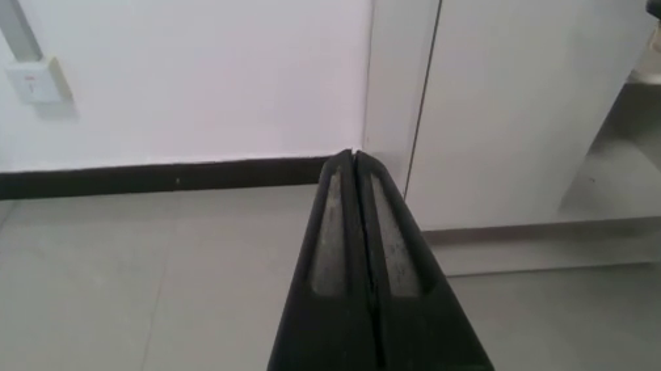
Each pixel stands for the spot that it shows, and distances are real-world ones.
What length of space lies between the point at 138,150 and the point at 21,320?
1.009 ft

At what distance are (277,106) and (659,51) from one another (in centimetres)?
53.4

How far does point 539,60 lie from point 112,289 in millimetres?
652

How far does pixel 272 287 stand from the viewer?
2.154 ft

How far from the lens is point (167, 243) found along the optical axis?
2.302 feet

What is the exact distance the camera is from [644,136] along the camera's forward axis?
69.6cm

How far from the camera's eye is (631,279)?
709 mm

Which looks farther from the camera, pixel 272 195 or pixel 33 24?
pixel 272 195

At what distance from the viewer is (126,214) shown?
739 mm

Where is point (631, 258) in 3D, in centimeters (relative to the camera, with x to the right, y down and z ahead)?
(51.0, 12.5, 72.9)

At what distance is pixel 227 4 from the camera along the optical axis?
58.7cm

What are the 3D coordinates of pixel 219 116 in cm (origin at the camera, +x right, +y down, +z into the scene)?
(-18.5, -11.5, 69.5)

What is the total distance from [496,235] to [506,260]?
0.043m

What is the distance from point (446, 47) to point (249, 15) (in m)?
0.319

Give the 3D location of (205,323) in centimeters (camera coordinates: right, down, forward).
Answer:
(-18.4, 20.0, 61.0)

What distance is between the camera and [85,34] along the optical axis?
23.07 inches

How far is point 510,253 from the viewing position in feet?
2.315

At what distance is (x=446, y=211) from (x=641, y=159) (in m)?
0.382

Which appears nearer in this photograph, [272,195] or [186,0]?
[186,0]

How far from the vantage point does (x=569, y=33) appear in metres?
0.418
